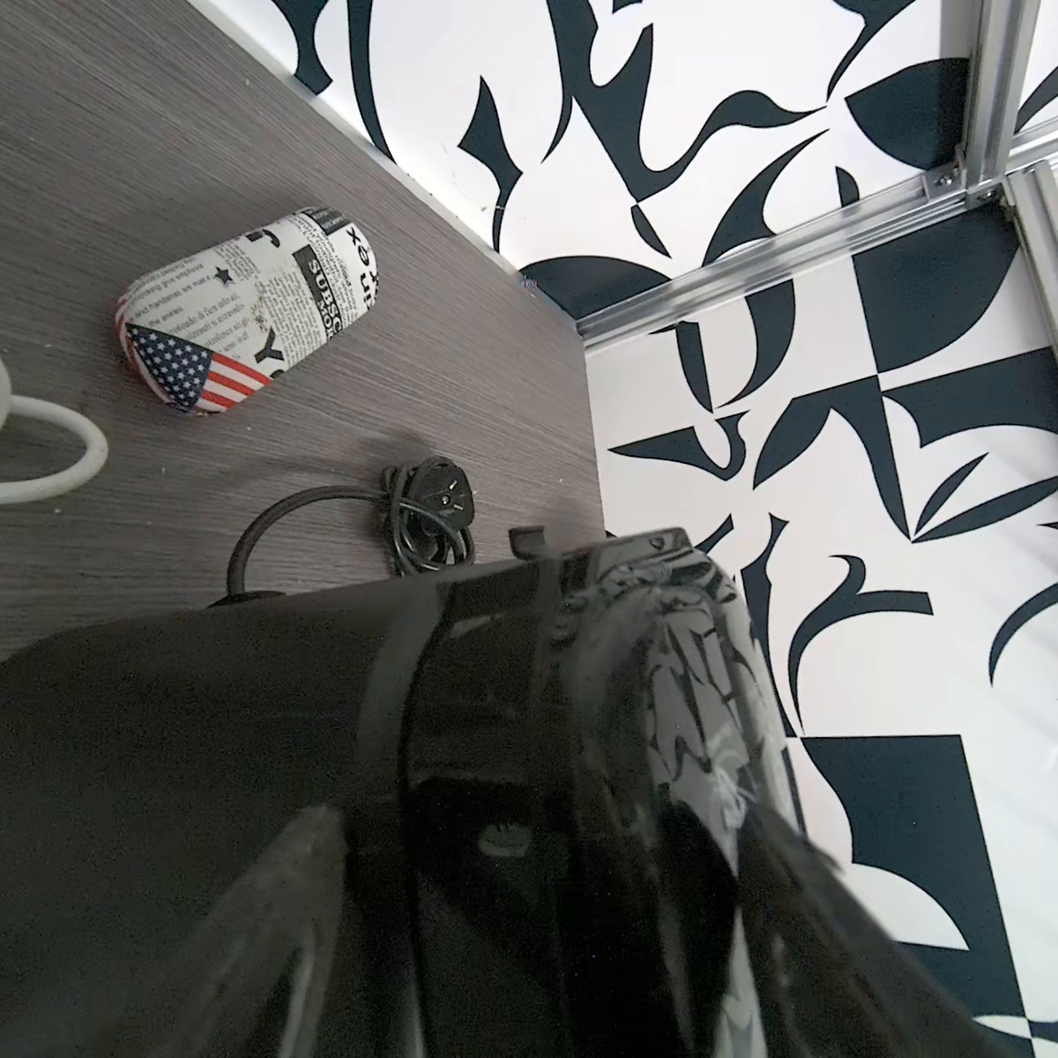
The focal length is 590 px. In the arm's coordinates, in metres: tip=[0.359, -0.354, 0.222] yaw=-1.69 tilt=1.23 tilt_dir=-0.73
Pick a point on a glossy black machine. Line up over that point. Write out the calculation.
Glossy black machine: pixel (464, 809)
Where the gripper would land: (524, 844)
Error right in the picture: about -0.014 m
Error up in the picture: about 0.005 m
Picture right, in the arm's axes = (cos(yaw), sin(yaw)) = (cos(-1.69), sin(-1.69)) = (-0.119, -0.993)
Picture up, in the arm's axes = (-sin(yaw), cos(yaw)) = (0.993, -0.119)
Move = error right * picture right + error up * picture up = -0.014 * (-0.119, -0.993) + 0.005 * (0.993, -0.119) = (0.007, 0.013) m
New position = tip + move = (0.359, -0.354) + (0.007, 0.013) = (0.366, -0.341) m
Length of the move = sqrt(0.007^2 + 0.013^2) = 0.015 m
Lined up before moving (within 0.02 m)? 0.015 < 0.02, so yes
